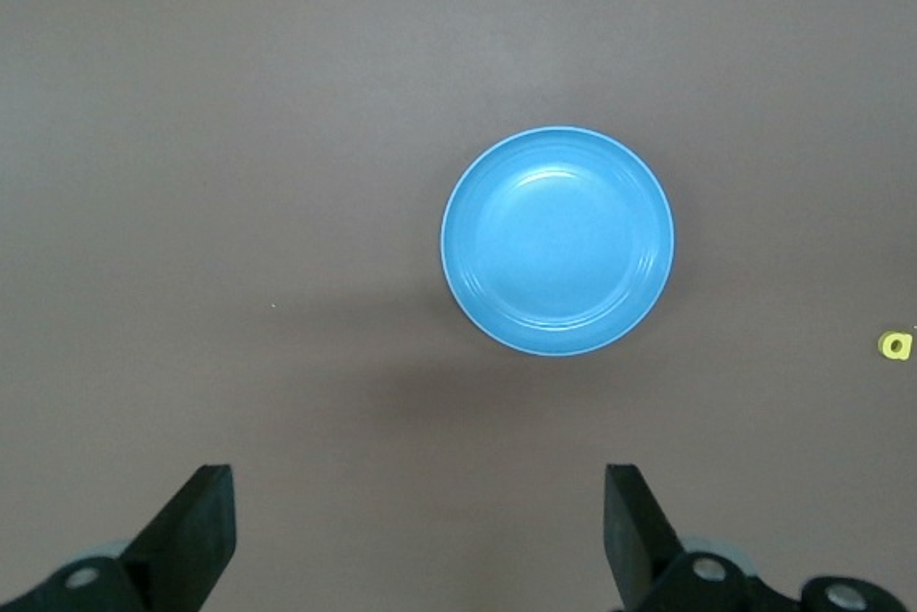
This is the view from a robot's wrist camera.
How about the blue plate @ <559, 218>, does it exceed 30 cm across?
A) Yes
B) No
B) No

